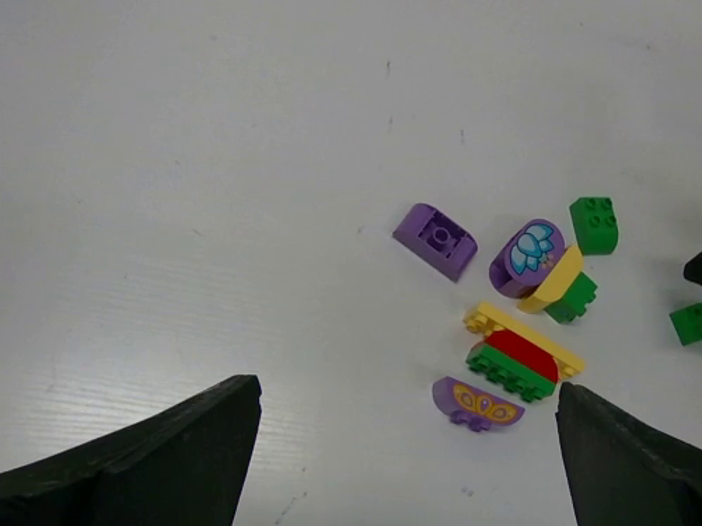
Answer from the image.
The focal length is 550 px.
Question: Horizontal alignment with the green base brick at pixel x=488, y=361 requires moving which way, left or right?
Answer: Right

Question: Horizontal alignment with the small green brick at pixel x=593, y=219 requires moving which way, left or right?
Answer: Right

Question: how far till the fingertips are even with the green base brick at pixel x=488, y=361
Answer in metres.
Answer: 0.155 m

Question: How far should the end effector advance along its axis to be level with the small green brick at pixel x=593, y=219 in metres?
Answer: 0.291 m

